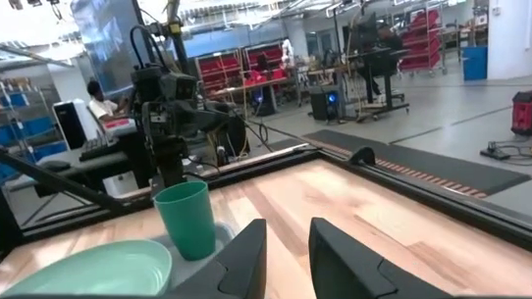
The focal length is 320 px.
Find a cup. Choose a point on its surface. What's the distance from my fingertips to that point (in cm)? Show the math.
Where the fingertips would meet: pixel (288, 232), depth ≈ 10.9 cm
Cup: pixel (183, 201), depth ≈ 44.1 cm
Ahead = object depth - fingertip depth = 44.1 - 10.9 = 33.2 cm
Right of the fingertips ≈ -11.4 cm
Down from the fingertips ≈ 1.4 cm
Distance = sqrt(ahead^2 + right^2 + down^2) = sqrt(33.2^2 + (-11.4)^2 + 1.4^2) = 35.1 cm
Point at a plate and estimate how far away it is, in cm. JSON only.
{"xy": [124, 268], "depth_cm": 49.2}
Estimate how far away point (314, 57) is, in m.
5.732
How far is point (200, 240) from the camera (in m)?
0.477
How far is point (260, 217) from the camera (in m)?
0.592
